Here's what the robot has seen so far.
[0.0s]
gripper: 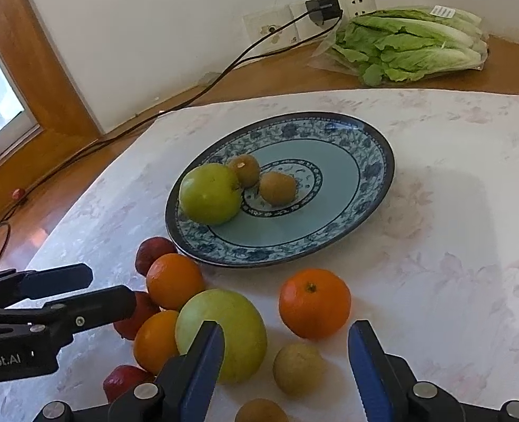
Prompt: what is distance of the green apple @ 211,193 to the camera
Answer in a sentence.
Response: From the viewpoint of this photo, the green apple @ 211,193 is 21.2 centimetres away.

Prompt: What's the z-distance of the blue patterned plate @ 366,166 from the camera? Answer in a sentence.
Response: The blue patterned plate @ 366,166 appears at a camera distance of 22.9 centimetres.

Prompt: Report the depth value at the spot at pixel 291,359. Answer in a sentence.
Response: Relative to the camera, the spot at pixel 291,359 sits at a depth of 13.3 centimetres.

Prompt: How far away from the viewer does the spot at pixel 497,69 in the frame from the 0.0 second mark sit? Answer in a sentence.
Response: The range from the camera to the spot at pixel 497,69 in the frame from the 0.0 second mark is 32.2 centimetres.

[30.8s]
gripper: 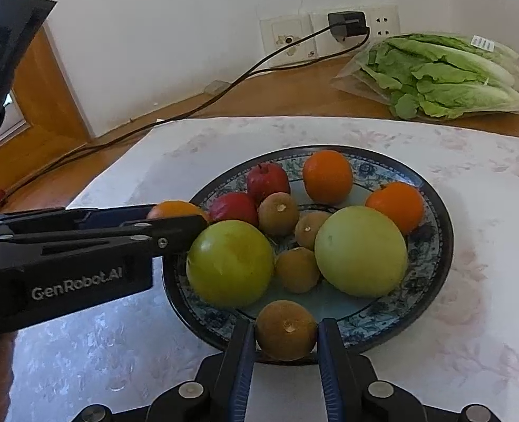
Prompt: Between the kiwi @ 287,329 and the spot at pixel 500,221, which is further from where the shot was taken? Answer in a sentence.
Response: Ranking the spot at pixel 500,221 and the kiwi @ 287,329 by depth, the farther comes out as the spot at pixel 500,221.

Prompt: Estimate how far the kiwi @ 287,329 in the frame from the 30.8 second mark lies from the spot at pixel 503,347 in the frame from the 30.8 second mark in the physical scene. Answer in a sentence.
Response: The vector from the spot at pixel 503,347 in the frame from the 30.8 second mark to the kiwi @ 287,329 in the frame from the 30.8 second mark has a length of 11.4 centimetres.

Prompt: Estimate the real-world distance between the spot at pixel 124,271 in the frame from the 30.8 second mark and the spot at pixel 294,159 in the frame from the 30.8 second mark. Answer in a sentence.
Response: From the spot at pixel 124,271 in the frame from the 30.8 second mark to the spot at pixel 294,159 in the frame from the 30.8 second mark it is 18.3 centimetres.

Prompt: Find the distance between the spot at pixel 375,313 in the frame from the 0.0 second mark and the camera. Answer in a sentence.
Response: The spot at pixel 375,313 in the frame from the 0.0 second mark sits 15.5 centimetres from the camera.

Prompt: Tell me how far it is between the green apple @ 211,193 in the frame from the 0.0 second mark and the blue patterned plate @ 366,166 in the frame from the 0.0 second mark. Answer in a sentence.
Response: The actual distance between the green apple @ 211,193 in the frame from the 0.0 second mark and the blue patterned plate @ 366,166 in the frame from the 0.0 second mark is close to 11.3 centimetres.

